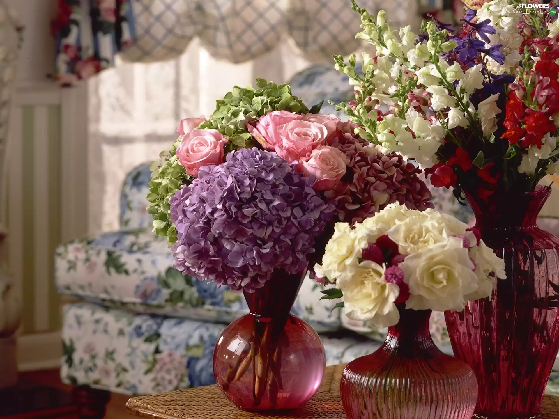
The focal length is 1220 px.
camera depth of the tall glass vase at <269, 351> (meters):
1.6
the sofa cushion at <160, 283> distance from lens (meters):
2.6
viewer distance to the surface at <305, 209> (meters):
1.6
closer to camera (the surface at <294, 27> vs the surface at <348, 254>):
surface at <348, 254>
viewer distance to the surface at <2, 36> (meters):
3.2
